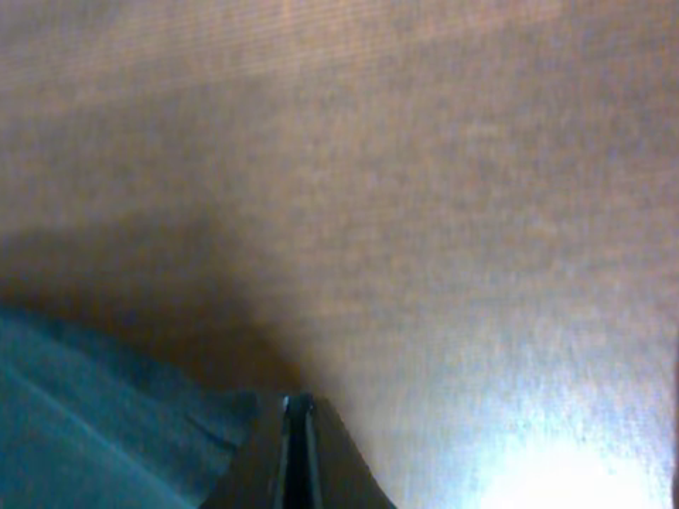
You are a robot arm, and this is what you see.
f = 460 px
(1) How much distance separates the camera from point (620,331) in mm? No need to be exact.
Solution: approximately 168 millimeters
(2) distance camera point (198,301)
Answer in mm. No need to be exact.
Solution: approximately 172 millimeters
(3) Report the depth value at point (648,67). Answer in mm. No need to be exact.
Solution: approximately 167 millimeters
